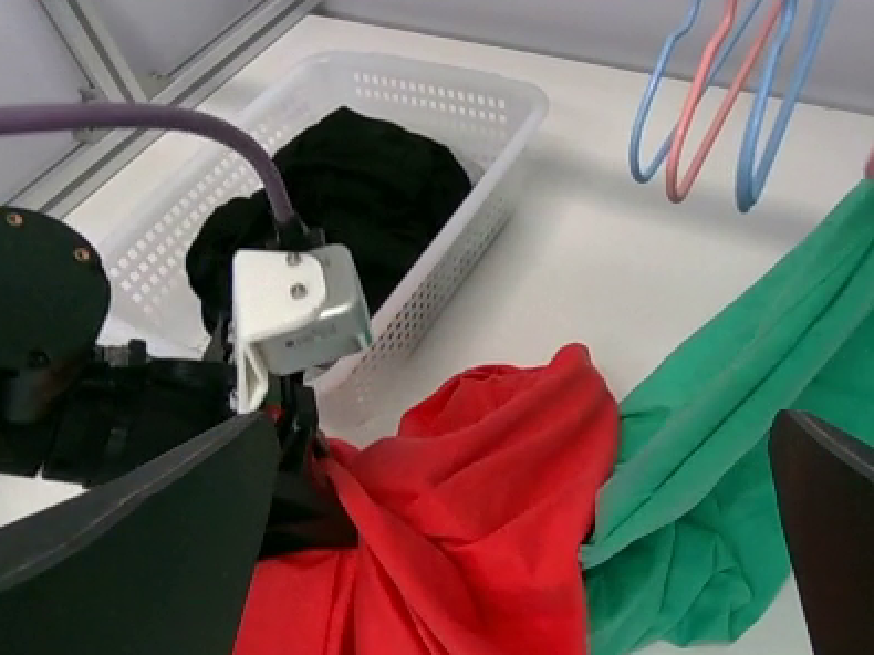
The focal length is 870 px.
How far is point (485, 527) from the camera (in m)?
0.437
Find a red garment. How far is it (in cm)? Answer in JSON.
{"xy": [408, 651], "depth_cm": 42.0}
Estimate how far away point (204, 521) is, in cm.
11.9
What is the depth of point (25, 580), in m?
0.079
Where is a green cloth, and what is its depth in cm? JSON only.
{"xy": [693, 541], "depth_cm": 50.5}
